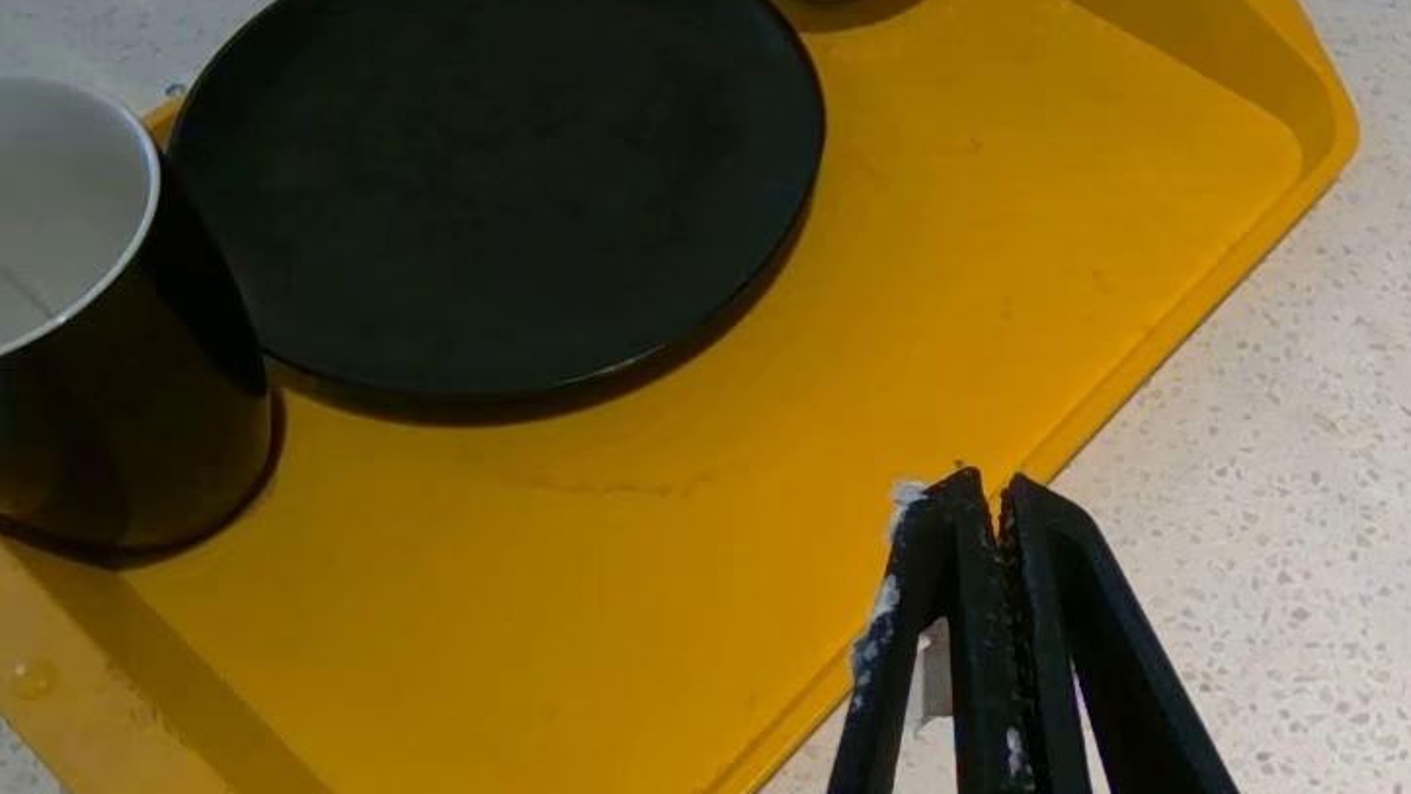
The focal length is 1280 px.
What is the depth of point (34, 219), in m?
0.31
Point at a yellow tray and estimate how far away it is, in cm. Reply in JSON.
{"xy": [602, 718], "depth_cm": 32.7}
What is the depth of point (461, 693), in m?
0.33
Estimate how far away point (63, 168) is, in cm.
30.4
